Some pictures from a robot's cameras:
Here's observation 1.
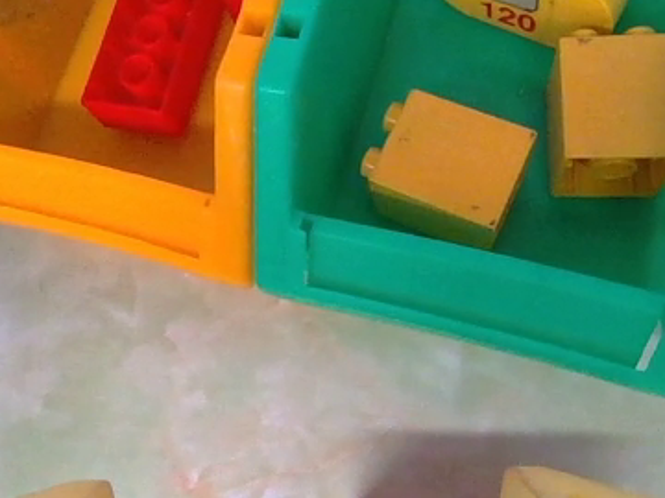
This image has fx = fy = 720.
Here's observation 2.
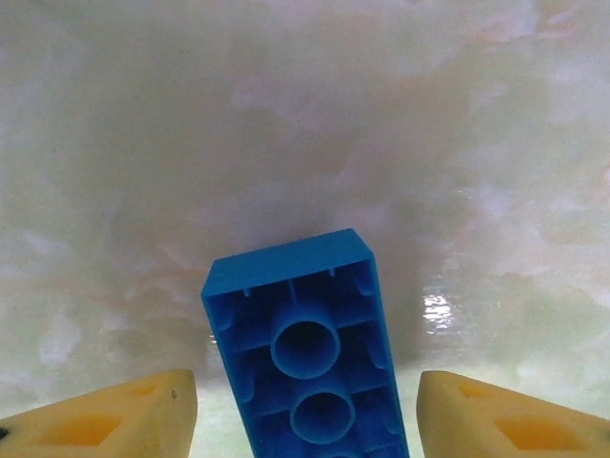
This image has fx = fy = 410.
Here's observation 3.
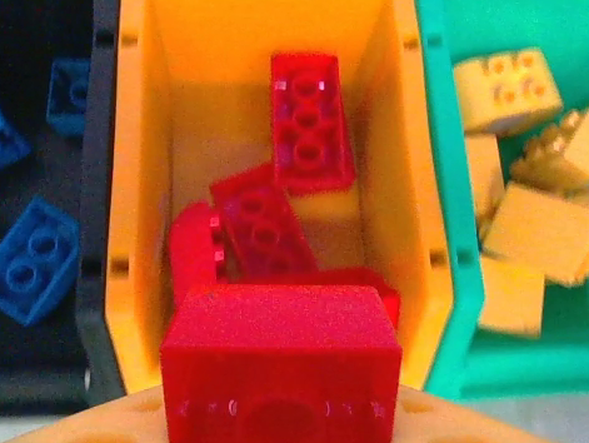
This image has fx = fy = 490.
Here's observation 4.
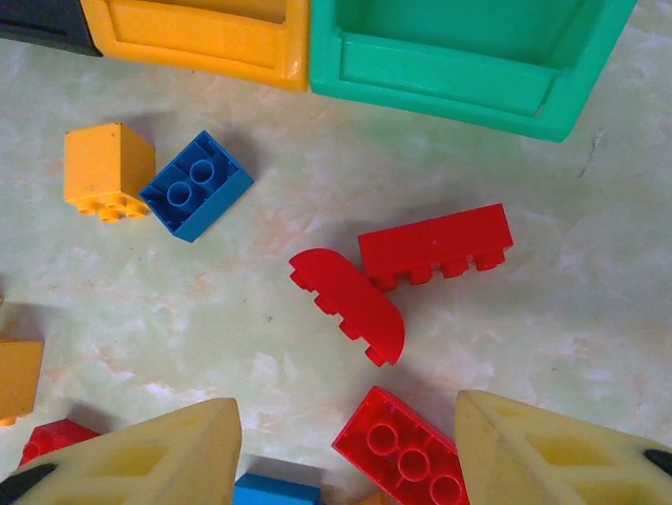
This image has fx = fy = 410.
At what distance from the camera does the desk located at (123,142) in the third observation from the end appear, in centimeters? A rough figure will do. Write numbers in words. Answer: Nine centimetres
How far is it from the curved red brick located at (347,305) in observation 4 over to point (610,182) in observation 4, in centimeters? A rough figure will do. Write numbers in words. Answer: Fourteen centimetres
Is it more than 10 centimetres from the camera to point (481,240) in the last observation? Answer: Yes
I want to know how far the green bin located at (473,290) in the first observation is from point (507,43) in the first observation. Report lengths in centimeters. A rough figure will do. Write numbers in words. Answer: Ten centimetres
